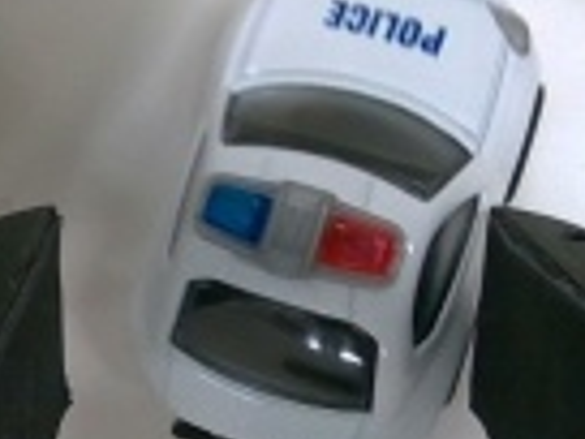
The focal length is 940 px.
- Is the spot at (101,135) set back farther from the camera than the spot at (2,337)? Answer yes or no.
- yes
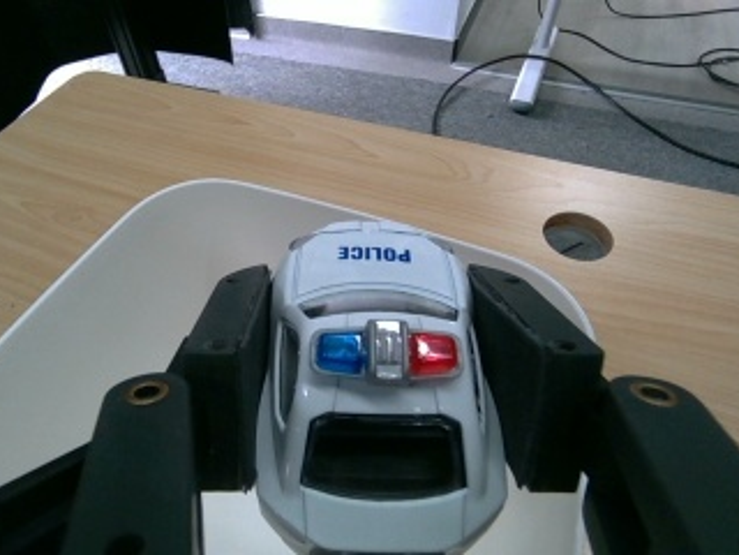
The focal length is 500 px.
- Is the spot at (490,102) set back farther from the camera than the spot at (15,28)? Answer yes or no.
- yes
